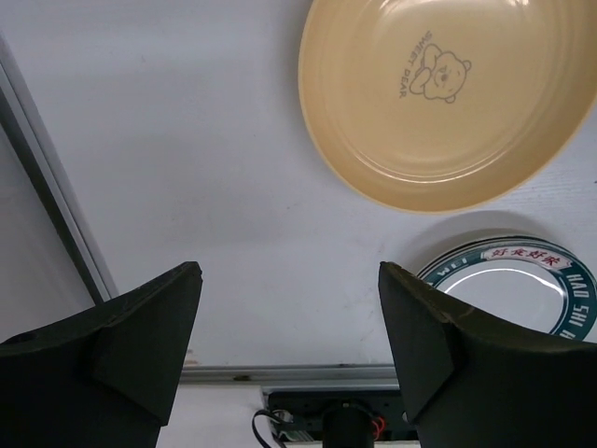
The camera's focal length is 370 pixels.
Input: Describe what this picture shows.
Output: Two black gripper fingers reach over a white surface that holds a yellow-orange dish with a bear drawing and the words "SWEET BEAR", along with a white dish with a teal patterned rim.
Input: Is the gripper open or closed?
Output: The gripper is open, with a wide gap between its two black fingers.
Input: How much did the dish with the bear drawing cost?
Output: I can't tell its price from the photo.
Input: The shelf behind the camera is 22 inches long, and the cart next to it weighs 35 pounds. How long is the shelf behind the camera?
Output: The shelf behind the camera is 22 inches long.
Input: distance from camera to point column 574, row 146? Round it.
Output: Close to 28 cm.
